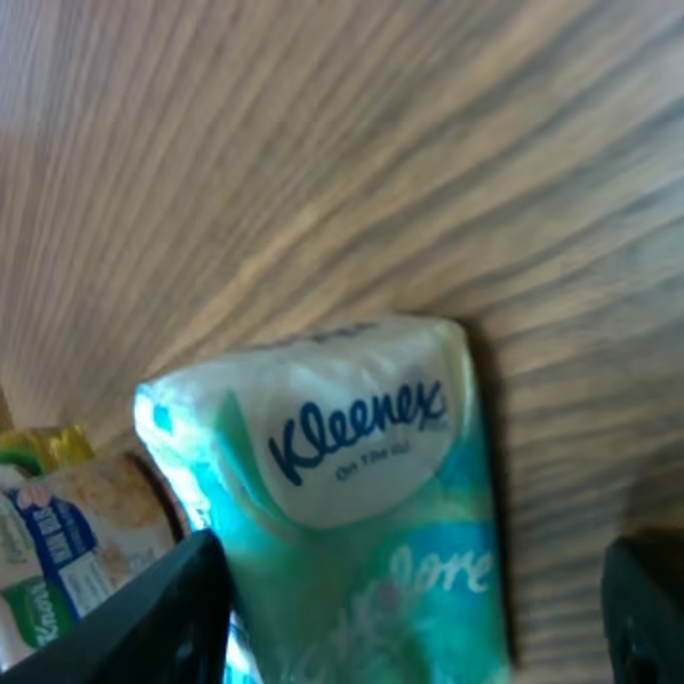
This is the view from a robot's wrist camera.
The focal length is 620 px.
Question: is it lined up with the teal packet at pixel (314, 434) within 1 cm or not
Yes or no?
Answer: no

